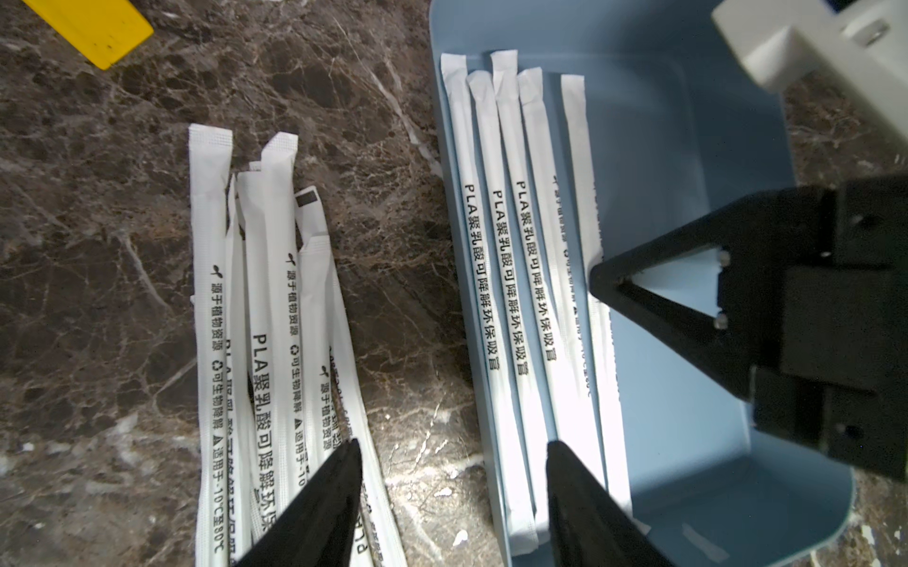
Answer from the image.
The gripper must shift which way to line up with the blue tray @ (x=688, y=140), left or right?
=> right
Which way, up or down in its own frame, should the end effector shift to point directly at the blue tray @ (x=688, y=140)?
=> up
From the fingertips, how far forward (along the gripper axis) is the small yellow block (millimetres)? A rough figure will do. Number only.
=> 106
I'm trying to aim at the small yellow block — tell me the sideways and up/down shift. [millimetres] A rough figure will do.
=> 149 left, 116 up
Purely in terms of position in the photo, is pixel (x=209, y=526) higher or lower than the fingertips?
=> lower
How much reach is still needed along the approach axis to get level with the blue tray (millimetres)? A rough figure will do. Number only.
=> 155
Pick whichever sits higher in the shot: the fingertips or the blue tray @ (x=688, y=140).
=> the blue tray @ (x=688, y=140)
